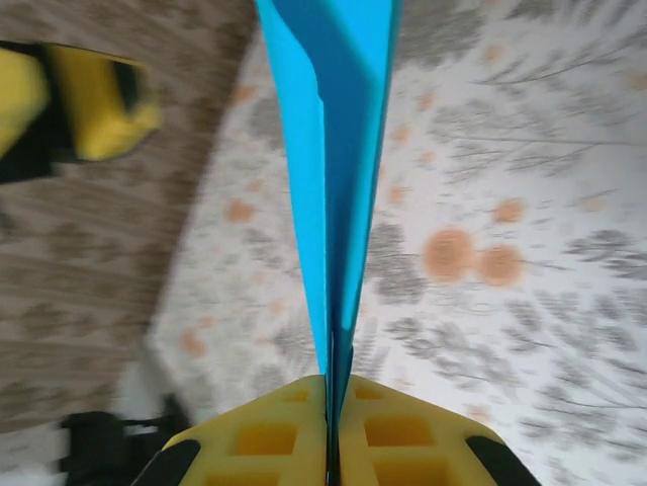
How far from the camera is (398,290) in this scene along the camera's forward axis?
0.323 meters

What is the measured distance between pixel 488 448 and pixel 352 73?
0.212 ft

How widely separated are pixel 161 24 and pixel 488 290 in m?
0.664

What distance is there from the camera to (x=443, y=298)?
0.956 feet

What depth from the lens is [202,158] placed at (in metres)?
0.738

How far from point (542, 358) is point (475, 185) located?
128 millimetres

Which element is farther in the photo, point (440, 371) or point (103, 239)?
point (103, 239)

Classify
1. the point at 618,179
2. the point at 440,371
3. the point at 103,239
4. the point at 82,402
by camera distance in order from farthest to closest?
1. the point at 82,402
2. the point at 103,239
3. the point at 440,371
4. the point at 618,179

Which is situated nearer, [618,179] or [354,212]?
[354,212]

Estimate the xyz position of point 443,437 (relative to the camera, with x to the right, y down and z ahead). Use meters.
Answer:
(0.019, 0.031, 0.063)

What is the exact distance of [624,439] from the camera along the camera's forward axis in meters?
0.197

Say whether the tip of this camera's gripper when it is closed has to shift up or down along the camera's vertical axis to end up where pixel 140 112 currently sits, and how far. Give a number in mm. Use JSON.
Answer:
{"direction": "up", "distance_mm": 97}

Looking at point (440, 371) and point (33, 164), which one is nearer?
point (33, 164)

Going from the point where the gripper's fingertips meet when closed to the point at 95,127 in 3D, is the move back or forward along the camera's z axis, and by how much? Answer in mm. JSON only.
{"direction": "forward", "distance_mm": 104}

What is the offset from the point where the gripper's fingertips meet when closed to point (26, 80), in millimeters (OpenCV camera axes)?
(-106, -92, 44)

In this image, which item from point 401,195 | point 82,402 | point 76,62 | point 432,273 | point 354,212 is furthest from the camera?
point 82,402

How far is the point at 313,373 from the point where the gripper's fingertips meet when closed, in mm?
293

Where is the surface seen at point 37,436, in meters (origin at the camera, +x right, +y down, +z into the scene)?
(-0.503, 0.338, 0.681)

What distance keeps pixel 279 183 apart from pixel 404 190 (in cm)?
20.3

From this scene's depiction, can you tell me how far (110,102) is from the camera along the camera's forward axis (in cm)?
18.8

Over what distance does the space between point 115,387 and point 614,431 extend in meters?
0.801

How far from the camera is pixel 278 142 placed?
0.525 metres

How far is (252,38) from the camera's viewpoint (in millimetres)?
733

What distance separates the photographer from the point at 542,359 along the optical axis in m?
0.233

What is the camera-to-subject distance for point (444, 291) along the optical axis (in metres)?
0.293

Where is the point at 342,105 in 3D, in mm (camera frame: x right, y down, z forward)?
(3, -24, 68)

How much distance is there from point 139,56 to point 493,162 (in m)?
0.604
